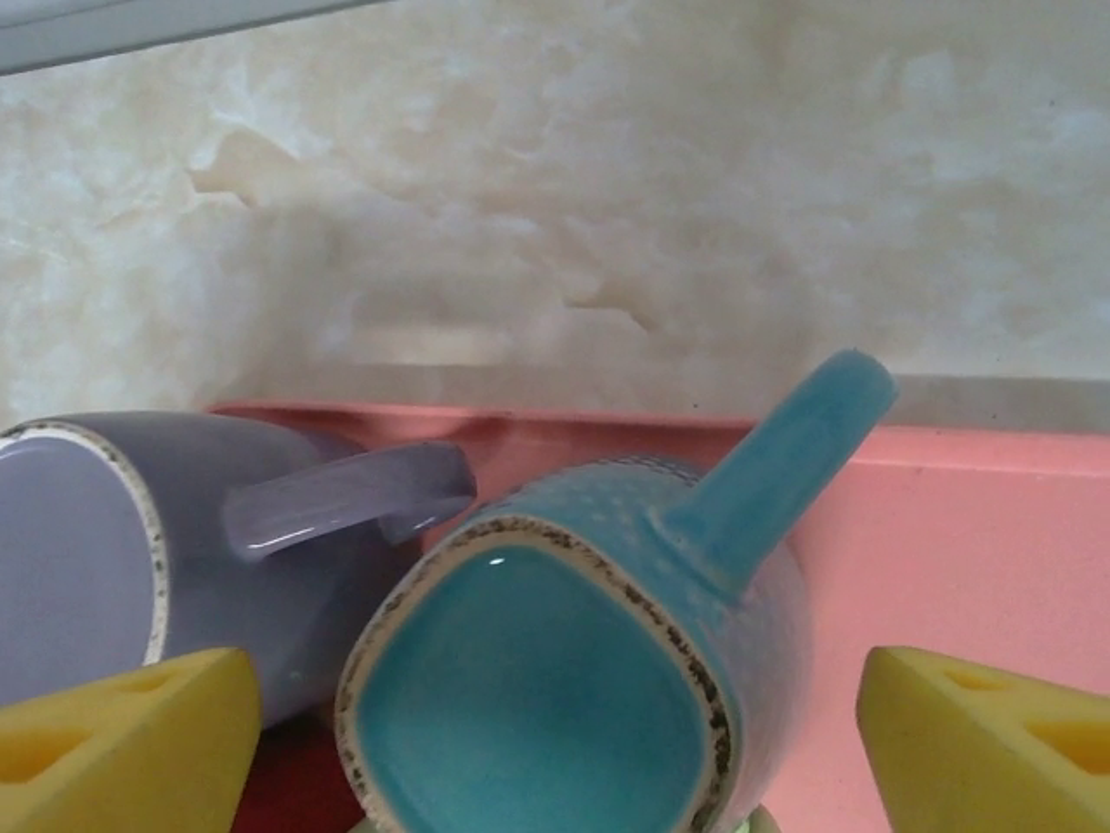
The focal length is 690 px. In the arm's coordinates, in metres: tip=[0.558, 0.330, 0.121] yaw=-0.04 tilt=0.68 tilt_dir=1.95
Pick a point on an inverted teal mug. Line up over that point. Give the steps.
Inverted teal mug: at (692, 571)
Spot straight below the gripper: (560, 681)
Error right in the picture: about 0.018 m
Error up in the picture: about 0.015 m
Picture right, in the arm's axes = (cos(yaw), sin(yaw)) = (cos(-0.04), sin(-0.04)) = (0.999, -0.040)
Picture up, in the arm's axes = (-sin(yaw), cos(yaw)) = (0.040, 0.999)
Move = error right * picture right + error up * picture up = 0.018 * (0.999, -0.040) + 0.015 * (0.040, 0.999) = (0.019, 0.014) m
Target = tip + move = (0.558, 0.330) + (0.019, 0.014) = (0.577, 0.344) m
Length of the move = sqrt(0.019^2 + 0.014^2) = 0.024 m
Lined up before the move (within 0.02 m)? 0.024 >= 0.02, so no
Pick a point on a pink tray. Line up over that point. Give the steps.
Pink tray: at (973, 523)
Spot straight below the gripper: (560, 681)
Error right in the picture: about 0.075 m
Error up in the picture: about 0.022 m
Picture right, in the arm's axes = (cos(yaw), sin(yaw)) = (cos(-0.04), sin(-0.04)) = (0.999, -0.040)
Picture up, in the arm's axes = (-sin(yaw), cos(yaw)) = (0.040, 0.999)
Move = error right * picture right + error up * picture up = 0.075 * (0.999, -0.040) + 0.022 * (0.040, 0.999) = (0.076, 0.019) m
Target = tip + move = (0.558, 0.330) + (0.076, 0.019) = (0.634, 0.349) m
Length of the move = sqrt(0.076^2 + 0.019^2) = 0.078 m
Lined up before the move (within 0.02 m)? 0.078 >= 0.02, so no
